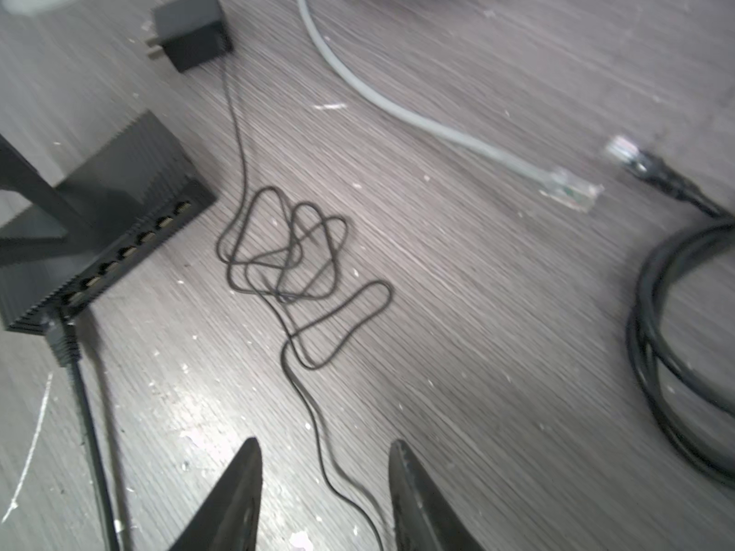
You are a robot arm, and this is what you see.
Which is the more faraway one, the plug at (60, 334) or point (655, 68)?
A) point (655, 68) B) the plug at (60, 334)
A) point (655, 68)
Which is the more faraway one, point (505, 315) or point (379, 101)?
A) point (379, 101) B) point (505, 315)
A) point (379, 101)
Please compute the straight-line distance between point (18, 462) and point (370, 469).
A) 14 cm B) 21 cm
B) 21 cm
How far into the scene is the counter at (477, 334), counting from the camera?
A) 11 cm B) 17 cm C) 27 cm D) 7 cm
B) 17 cm
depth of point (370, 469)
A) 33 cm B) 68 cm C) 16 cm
C) 16 cm
